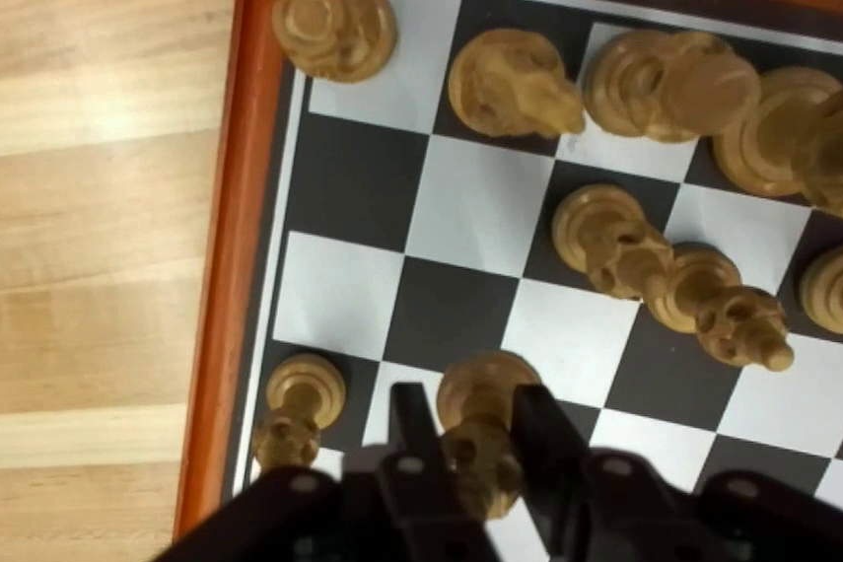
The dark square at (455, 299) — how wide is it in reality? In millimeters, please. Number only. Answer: 39
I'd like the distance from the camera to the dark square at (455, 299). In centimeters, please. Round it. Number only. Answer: 25
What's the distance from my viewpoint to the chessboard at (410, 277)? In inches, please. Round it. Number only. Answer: 10
